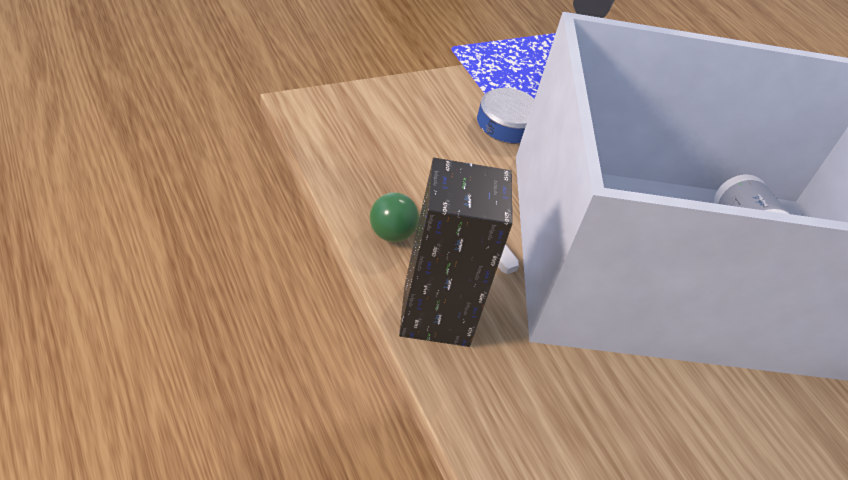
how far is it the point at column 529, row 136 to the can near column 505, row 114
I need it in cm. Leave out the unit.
8.3
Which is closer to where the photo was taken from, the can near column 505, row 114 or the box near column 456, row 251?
box
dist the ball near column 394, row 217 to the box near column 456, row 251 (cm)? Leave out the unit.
16.5
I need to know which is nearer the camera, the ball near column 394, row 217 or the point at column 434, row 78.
ball near column 394, row 217
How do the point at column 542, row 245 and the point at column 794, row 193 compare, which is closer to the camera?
point at column 542, row 245
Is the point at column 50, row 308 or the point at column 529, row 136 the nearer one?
point at column 529, row 136
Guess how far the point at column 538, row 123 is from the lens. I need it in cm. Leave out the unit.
96.0
